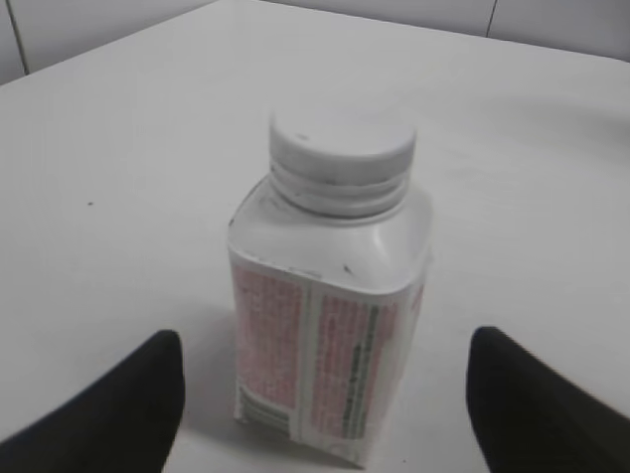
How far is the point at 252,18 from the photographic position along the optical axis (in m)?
0.636

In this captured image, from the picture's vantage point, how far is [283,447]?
7.69 inches

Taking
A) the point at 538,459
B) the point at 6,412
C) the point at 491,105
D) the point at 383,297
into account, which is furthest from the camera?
the point at 491,105

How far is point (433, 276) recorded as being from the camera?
10.48 inches

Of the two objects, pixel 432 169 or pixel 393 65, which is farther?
pixel 393 65

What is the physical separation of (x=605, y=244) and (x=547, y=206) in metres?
0.044

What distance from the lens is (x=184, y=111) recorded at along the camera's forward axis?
0.399 metres

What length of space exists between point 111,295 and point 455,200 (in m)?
0.218

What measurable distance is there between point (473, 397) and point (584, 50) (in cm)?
71.3

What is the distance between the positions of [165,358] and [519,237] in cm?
25.4

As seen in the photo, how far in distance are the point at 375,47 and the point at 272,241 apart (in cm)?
50.3

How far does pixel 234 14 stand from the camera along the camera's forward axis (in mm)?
640

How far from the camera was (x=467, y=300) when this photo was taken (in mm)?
254

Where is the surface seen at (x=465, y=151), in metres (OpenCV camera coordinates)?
(0.119, -0.067, 0.384)

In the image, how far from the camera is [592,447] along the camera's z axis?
0.072m

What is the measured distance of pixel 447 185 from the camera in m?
0.341

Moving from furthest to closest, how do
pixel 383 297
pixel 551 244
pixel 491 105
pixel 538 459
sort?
pixel 491 105
pixel 551 244
pixel 383 297
pixel 538 459

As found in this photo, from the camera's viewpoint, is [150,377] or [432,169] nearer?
[150,377]

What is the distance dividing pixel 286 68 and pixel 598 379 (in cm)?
39.5

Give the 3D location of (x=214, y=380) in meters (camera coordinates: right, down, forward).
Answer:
(-0.044, 0.062, 0.214)

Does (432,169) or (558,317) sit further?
(432,169)

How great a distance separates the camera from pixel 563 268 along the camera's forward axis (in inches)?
11.33

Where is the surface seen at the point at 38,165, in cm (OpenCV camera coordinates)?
(-17.6, -4.5, 31.4)
